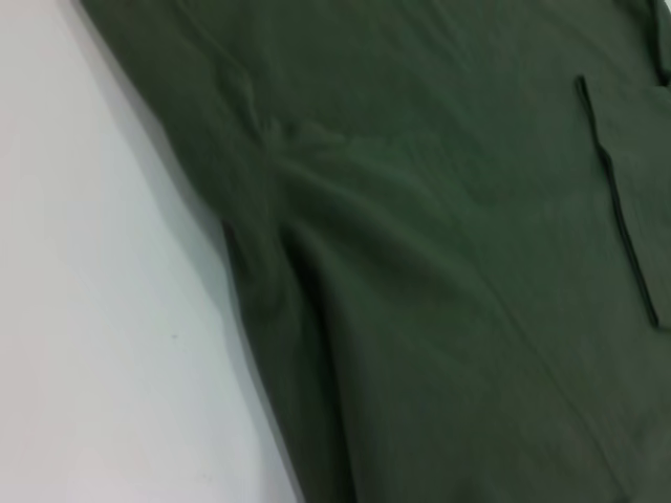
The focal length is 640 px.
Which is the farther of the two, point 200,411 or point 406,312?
point 406,312

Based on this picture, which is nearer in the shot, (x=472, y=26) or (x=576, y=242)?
(x=576, y=242)

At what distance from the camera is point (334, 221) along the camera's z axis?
261 millimetres

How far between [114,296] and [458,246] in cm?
15.1

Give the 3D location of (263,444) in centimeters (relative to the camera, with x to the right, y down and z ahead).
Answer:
(-2.1, 6.2, 20.8)

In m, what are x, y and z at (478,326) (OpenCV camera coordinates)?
(0.063, 0.030, 0.269)

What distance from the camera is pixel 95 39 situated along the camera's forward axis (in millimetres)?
266

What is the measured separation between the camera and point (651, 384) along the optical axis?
0.297 meters

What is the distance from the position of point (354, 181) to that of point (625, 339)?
0.150m

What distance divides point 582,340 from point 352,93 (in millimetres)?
158

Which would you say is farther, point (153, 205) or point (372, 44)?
point (372, 44)

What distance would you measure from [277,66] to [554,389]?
0.190 m

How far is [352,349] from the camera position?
0.233m

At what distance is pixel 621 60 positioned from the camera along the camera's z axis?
0.454m

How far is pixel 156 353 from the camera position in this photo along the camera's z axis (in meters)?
0.209

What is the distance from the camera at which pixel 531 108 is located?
37.6cm

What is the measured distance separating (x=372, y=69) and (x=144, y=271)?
0.565ft

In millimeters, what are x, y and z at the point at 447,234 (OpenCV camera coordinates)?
(54, -10, 289)

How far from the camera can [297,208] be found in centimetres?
25.6

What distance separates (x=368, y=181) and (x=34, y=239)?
137 mm

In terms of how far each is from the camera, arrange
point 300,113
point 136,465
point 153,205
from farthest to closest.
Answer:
point 300,113 → point 153,205 → point 136,465

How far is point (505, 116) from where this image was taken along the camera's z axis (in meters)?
0.360

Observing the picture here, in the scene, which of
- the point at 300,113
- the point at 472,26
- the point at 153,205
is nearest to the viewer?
the point at 153,205
